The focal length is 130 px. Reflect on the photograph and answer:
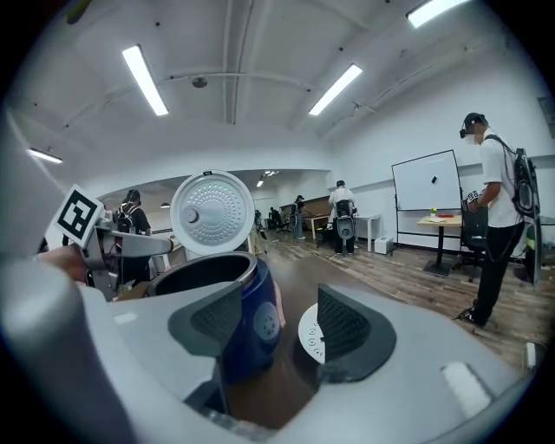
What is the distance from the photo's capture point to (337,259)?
7.705 feet

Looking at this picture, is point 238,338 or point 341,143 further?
point 341,143

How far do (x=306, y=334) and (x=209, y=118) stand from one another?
3.866 metres

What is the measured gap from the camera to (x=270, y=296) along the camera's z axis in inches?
8.45

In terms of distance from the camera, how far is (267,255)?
10.616ft

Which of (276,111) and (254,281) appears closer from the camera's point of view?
(254,281)

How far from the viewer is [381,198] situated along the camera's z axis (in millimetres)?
2391

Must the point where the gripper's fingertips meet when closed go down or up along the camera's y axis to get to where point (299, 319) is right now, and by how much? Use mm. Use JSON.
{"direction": "down", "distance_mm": 240}

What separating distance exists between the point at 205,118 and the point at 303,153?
2627 millimetres

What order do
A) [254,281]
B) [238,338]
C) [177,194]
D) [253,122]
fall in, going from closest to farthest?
[238,338], [254,281], [177,194], [253,122]

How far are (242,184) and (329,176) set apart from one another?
3.823 m

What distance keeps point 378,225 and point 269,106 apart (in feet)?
11.792

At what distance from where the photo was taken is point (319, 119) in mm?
2701

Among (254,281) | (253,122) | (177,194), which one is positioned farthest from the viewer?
(253,122)

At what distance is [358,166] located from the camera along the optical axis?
9.065 feet

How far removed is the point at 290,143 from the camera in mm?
3131

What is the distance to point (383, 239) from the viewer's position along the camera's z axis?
7.182 ft

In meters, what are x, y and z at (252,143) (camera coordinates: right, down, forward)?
(-0.664, -1.840, 2.846)

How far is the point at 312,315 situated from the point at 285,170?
3293 mm

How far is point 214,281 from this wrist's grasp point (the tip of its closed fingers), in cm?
30.1

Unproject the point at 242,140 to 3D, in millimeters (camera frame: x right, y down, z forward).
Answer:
(-904, -1882, 2769)

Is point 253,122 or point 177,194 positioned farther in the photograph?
point 253,122

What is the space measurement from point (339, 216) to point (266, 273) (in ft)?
8.409

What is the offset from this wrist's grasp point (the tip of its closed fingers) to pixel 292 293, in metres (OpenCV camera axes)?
(0.054, 0.232, 0.363)

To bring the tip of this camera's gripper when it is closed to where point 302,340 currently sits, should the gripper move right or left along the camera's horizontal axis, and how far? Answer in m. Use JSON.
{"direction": "right", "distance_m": 0.054}

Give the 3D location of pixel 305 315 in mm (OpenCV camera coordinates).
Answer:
(66, 251, 299)

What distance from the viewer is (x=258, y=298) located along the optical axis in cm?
19.0
